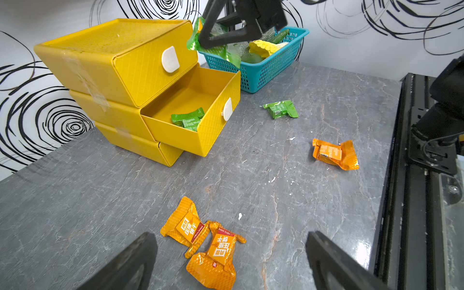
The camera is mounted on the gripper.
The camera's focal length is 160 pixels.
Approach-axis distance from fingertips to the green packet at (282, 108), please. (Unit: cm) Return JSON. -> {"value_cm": 39.0}
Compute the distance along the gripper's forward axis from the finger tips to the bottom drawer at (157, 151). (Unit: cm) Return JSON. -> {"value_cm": 23.2}
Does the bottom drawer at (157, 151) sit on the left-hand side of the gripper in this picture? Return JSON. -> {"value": true}
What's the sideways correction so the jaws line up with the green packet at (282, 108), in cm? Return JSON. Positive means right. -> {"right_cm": 14.8}
